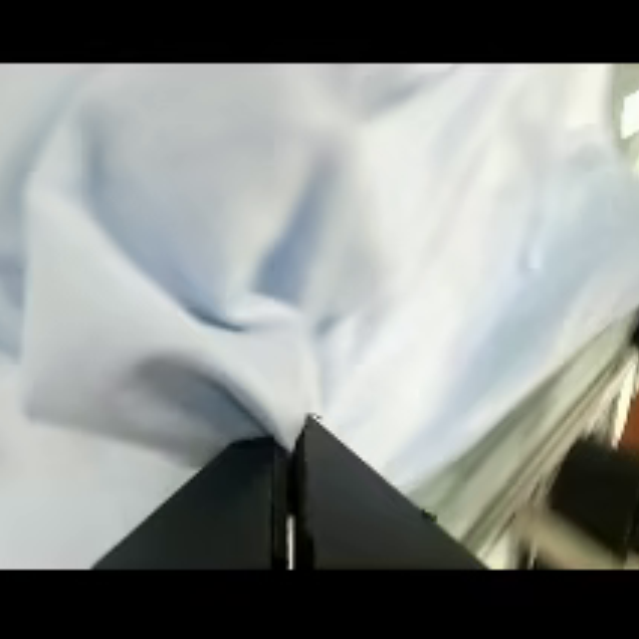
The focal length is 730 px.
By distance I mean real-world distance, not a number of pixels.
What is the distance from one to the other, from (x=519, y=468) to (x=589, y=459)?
0.090 meters

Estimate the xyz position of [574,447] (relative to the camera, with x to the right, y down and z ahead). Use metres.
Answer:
(0.240, 0.121, 0.688)

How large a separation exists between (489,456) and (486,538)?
0.083m

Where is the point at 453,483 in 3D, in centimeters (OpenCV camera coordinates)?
(9.5, 11.6, 51.3)

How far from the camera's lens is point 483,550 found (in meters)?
0.594

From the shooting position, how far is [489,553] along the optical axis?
60.6cm

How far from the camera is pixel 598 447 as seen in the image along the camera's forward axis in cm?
67.9

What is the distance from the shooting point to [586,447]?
683mm

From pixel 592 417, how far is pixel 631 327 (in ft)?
0.417

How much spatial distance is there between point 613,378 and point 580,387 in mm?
105

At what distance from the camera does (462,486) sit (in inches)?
20.91

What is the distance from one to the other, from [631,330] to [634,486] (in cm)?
22.6

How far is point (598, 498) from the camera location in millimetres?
645

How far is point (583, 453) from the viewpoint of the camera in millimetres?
677

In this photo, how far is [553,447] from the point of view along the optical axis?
26.47 inches

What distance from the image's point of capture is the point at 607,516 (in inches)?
24.87

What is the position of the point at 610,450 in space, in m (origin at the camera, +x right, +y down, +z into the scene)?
(0.268, 0.121, 0.673)
